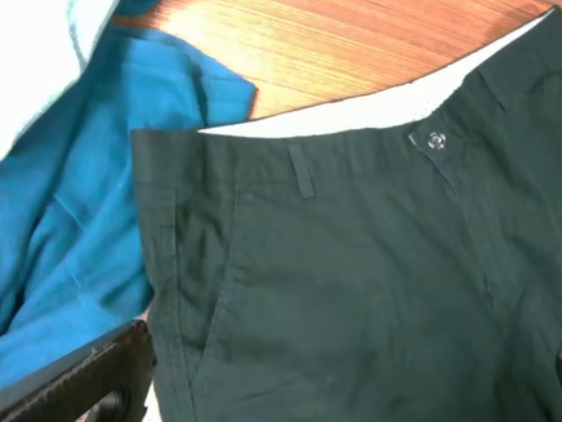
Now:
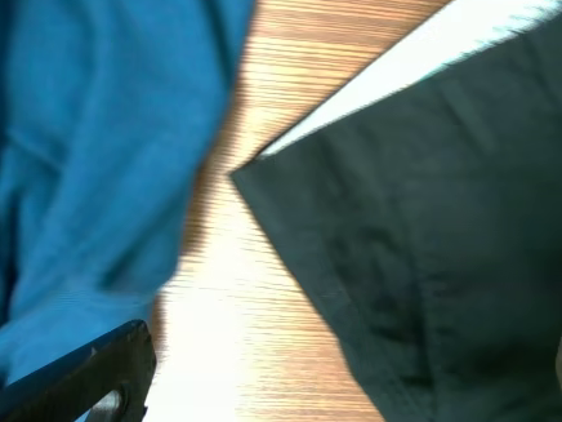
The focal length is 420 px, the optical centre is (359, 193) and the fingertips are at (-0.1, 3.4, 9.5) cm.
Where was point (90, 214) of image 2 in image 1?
[101, 256]
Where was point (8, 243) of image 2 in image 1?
[27, 272]
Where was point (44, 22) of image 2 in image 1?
[100, 132]
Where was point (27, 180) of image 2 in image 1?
[56, 228]
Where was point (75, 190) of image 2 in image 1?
[91, 240]
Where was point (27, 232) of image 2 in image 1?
[42, 266]
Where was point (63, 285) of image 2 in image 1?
[74, 300]
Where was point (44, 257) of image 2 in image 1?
[56, 283]
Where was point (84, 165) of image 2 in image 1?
[101, 224]
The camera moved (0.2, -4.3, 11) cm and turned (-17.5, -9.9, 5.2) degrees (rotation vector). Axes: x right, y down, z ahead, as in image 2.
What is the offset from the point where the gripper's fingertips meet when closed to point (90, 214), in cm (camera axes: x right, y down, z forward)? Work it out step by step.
Match in image 1: (101, 256)
Lens distortion: small
With the camera's turn undone = (101, 256) rotated by (17.5, 9.9, -5.2) degrees = (194, 145)
Shift in x = 194 - 90 = 104 px
Pixels from centre = 194 - 359 = -165 px
Depth = (focal length * move right - pixels from centre * move ahead) / shift = (420 * 0.2 - (-165) * 11) / 104 = (84 - (-1815)) / 104 = 1899 / 104 = 18.3 cm
Right of the camera = (x - centre x) * depth / focal length = (90 - 359) * 18.3 / 420 = -11.7 cm
Down from the camera = (y - centre y) * depth / focal length = (214 - 193) * 18.3 / 420 = 0.9 cm
Offset = (right, down, depth) - fingertips = (-11.7, 0.9, 18.3) - (-0.1, 3.4, 9.5) = (-11.6, -2.5, 8.8) cm
Between the fingers? no
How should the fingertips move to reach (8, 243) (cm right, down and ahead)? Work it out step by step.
Match in image 1: (27, 272)
Lens distortion: small
With the camera's turn undone = (27, 272) rotated by (17.5, 9.9, -5.2) degrees = (138, 164)
Shift in x = 138 - 8 = 130 px
Pixels from centre = 138 - 359 = -221 px
Depth = (focal length * move right - pixels from centre * move ahead) / shift = (420 * 0.2 - (-221) * 11) / 130 = (84 - (-2431)) / 130 = 2515 / 130 = 19.3 cm
Right of the camera ~ -16.4 cm
Down from the camera ~ 2.3 cm
Offset = (right, down, depth) - fingertips = (-16.4, 2.3, 19.3) - (-0.1, 3.4, 9.5) = (-16.3, -1.1, 9.8) cm
Between the fingers? no
